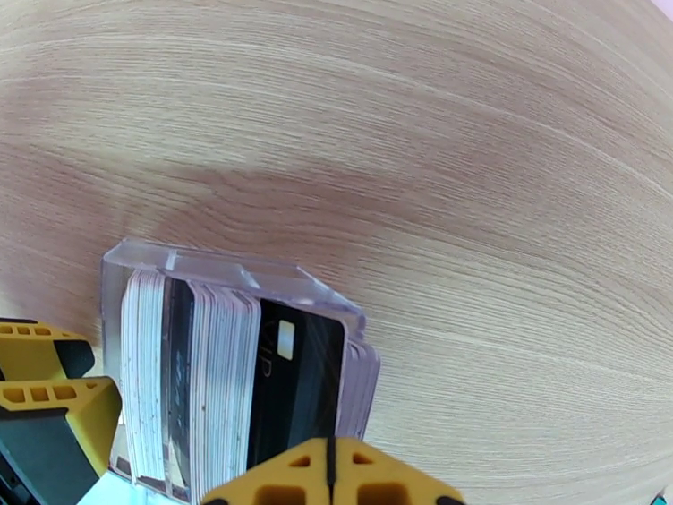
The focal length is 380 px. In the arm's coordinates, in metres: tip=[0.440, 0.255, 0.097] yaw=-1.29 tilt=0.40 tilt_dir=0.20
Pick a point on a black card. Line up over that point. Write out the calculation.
Black card: at (302, 379)
Where the gripper would land: (325, 357)
Error right in the image ≈ -0.008 m
Error up in the image ≈ 0.017 m, after correcting for the viewing angle (in raw pixels, the point is below the landing spot)
Image right, in the arm's axes = (cos(yaw), sin(yaw)) = (cos(-1.29), sin(-1.29)) = (0.277, -0.961)
Image up, in the arm's axes = (-sin(yaw), cos(yaw)) = (0.961, 0.277)
Move = error right × image right + error up × image up = -0.008 × (0.277, -0.961) + 0.017 × (0.961, 0.277) = (0.014, 0.012) m
Target = tip + move = (0.440, 0.255) + (0.014, 0.012) = (0.454, 0.267) m
Length of the move = √(0.014² + 0.012²) = 0.018 m
Lined up to begin with (within 0.02 m)? 0.018 < 0.02, so yes
